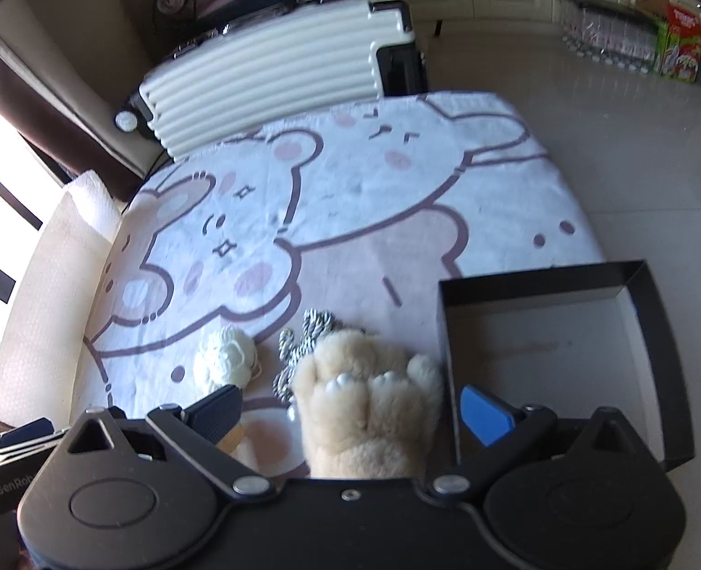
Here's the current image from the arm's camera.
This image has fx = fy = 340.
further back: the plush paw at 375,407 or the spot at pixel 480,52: spot at pixel 480,52
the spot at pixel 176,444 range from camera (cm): 6.5
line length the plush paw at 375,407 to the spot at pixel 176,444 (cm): 16.5
